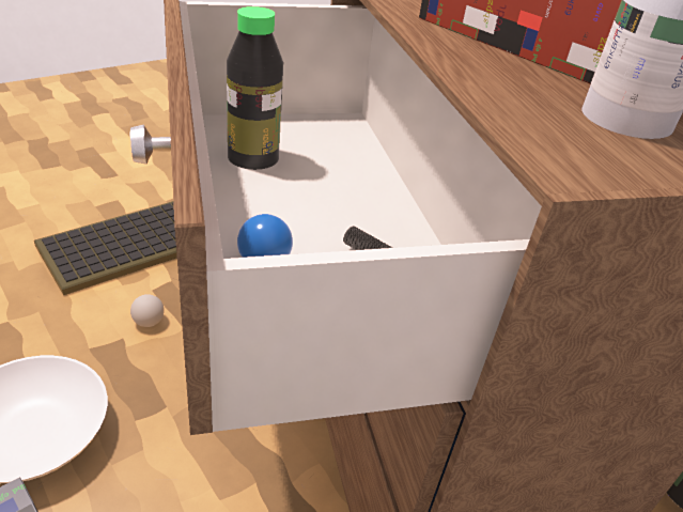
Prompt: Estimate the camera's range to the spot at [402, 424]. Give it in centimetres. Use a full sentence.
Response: Looking through the camera, the spot at [402, 424] is about 44.8 centimetres away.

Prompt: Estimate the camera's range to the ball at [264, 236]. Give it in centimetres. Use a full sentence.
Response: Looking through the camera, the ball at [264, 236] is about 41.6 centimetres away.

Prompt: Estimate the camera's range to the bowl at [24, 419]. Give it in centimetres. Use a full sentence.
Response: Looking through the camera, the bowl at [24, 419] is about 66.7 centimetres away.

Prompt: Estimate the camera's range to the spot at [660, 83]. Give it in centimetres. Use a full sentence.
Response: Looking through the camera, the spot at [660, 83] is about 31.7 centimetres away.

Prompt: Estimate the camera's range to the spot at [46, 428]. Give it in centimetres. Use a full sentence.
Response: Looking through the camera, the spot at [46, 428] is about 66.2 centimetres away.

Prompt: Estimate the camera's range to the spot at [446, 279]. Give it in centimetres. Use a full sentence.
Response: Looking through the camera, the spot at [446, 279] is about 30.2 centimetres away.

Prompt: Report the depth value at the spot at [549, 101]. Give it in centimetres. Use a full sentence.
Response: The spot at [549, 101] is at a depth of 36.5 centimetres.

